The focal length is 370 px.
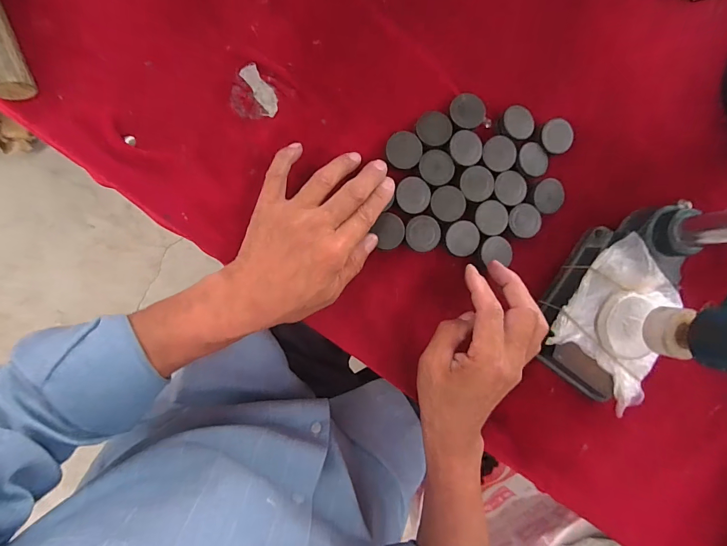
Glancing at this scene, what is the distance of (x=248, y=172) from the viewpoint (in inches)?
13.04

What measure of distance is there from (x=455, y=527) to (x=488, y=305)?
0.598 ft

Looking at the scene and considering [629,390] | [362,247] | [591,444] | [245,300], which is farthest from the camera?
[591,444]

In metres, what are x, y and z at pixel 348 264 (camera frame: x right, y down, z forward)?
(-0.012, -0.007, 0.309)

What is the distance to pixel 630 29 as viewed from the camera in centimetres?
38.2

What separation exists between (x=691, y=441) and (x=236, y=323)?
50.0cm

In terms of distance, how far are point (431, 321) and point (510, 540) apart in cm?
48.8

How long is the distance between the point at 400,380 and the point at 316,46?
0.313 metres

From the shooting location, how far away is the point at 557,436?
374 millimetres

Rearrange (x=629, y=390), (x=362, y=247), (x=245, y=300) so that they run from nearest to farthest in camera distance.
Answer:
1. (x=245, y=300)
2. (x=362, y=247)
3. (x=629, y=390)

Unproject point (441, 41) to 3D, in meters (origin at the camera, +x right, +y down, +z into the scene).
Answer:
(0.074, -0.220, 0.354)

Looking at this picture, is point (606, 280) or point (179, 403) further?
point (179, 403)

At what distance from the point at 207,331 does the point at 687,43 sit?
21.65 inches

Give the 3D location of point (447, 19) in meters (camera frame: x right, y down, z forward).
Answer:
(0.080, -0.238, 0.351)

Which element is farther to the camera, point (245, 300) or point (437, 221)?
point (437, 221)

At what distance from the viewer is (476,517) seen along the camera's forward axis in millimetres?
306

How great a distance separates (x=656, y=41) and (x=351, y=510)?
22.52 inches

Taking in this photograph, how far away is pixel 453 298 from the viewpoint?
1.116ft

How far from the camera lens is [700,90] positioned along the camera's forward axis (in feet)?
1.297

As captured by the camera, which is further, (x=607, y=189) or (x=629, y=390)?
(x=607, y=189)

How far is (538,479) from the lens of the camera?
0.372 metres

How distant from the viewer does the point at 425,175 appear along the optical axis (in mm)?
339

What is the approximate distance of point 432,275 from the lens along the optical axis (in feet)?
1.126
